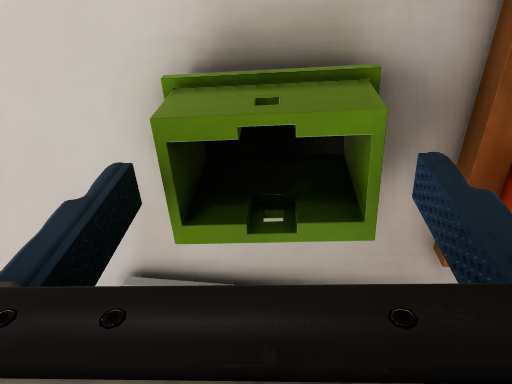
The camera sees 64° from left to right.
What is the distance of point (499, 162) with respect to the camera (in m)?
0.20

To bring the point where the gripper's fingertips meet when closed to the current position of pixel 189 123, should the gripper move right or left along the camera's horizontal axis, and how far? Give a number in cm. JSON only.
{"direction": "left", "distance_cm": 3.1}

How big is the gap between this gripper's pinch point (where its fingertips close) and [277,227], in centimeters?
2.4

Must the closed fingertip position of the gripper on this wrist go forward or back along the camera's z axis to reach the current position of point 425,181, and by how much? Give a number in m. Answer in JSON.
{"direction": "back", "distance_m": 0.019}

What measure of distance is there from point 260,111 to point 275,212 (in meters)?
0.06

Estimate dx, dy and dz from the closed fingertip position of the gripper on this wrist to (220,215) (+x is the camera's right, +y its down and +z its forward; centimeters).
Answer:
(-2.2, 1.5, 1.4)

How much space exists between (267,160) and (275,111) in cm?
7.7

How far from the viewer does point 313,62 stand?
0.656ft

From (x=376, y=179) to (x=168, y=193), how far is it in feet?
0.27

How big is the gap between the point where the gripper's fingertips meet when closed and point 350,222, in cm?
3.7

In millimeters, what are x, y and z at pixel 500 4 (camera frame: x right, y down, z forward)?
(110, -84, 183)

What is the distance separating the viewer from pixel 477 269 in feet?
0.35

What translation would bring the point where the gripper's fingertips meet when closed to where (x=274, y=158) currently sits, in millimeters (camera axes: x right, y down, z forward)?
(4, -13, 60)

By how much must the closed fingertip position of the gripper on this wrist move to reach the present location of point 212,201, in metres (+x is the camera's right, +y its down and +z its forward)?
(-0.027, 0.009, 0.025)

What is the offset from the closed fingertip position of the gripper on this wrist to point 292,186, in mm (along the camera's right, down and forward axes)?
(11, 2, 32)

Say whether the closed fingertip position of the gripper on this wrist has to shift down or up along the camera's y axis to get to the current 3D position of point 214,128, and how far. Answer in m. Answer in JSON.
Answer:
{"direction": "up", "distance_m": 0.018}

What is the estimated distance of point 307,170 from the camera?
0.21 metres

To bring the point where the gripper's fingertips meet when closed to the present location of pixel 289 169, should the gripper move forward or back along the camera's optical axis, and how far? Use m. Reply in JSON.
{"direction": "forward", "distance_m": 0.048}

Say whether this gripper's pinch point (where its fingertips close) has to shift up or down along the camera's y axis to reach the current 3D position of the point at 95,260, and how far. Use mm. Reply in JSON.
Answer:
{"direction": "down", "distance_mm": 27}

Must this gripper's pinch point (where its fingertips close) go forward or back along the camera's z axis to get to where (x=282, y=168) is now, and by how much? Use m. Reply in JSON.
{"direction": "forward", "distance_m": 0.049}
